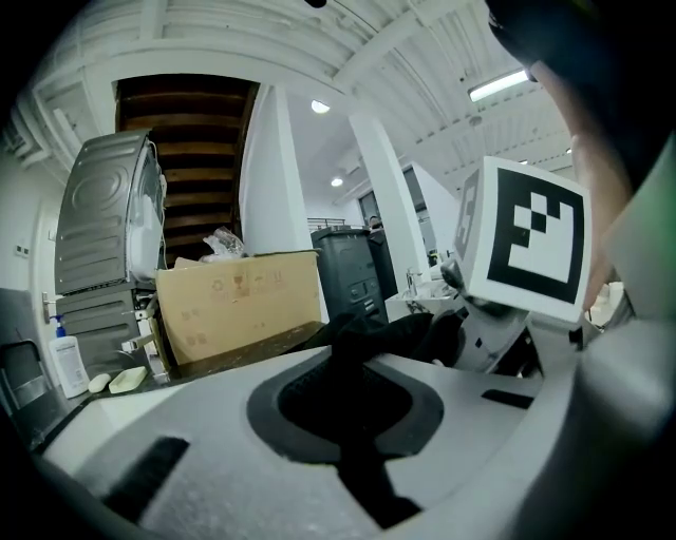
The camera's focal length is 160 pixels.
[INFO] farther object (the surface at (226,349) | the surface at (268,174)): The surface at (268,174)
[INFO] the surface at (303,292)/the surface at (354,249) closer to camera: The surface at (303,292)
[INFO] which nearer the surface at (438,170) vs the surface at (258,177): The surface at (258,177)
[INFO] the surface at (404,287) observed depth: 130 cm
[INFO] measured distance the surface at (303,292) to the surface at (258,177): 131 cm
[INFO] straight-line distance the surface at (354,249) to the surface at (226,349): 103 cm
